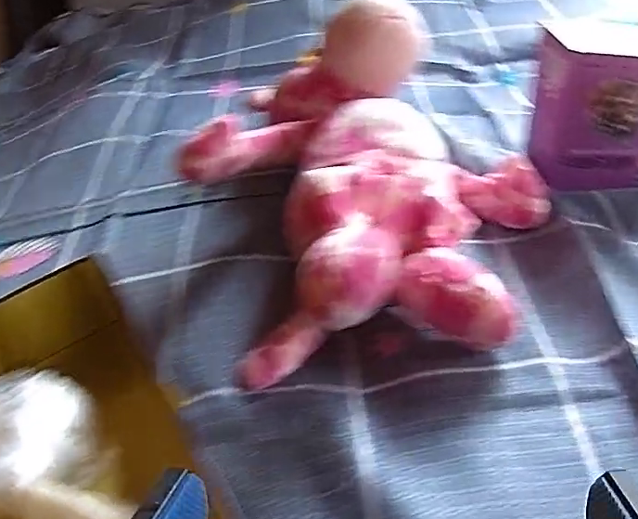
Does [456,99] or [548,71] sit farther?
[456,99]

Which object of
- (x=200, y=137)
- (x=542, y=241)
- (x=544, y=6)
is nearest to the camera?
(x=200, y=137)

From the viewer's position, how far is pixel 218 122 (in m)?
0.31

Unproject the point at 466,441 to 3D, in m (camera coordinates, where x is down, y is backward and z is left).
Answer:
(0.082, -0.242, -0.066)

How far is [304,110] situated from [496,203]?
14.8 cm

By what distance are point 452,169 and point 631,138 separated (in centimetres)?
13.7

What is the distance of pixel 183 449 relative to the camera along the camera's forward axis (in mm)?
259

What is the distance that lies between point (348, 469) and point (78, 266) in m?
0.19

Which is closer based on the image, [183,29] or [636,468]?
[636,468]

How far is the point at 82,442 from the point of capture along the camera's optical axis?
24.6 centimetres

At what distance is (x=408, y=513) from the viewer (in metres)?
0.21

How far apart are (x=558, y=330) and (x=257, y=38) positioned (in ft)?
1.75

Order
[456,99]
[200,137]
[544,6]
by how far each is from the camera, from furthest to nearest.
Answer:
1. [544,6]
2. [456,99]
3. [200,137]

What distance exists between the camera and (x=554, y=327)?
29.2cm

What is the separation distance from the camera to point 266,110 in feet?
1.42

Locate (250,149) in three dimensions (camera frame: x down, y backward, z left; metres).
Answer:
(-0.065, -0.329, 0.041)

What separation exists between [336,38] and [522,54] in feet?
1.15

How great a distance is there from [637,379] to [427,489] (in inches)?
4.96

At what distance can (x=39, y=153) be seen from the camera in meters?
0.54

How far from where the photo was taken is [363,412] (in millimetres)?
267

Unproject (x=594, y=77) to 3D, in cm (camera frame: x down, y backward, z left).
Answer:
(-12.3, -32.8, -17.5)

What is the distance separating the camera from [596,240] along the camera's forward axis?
33.0 centimetres

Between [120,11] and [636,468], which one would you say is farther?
[120,11]
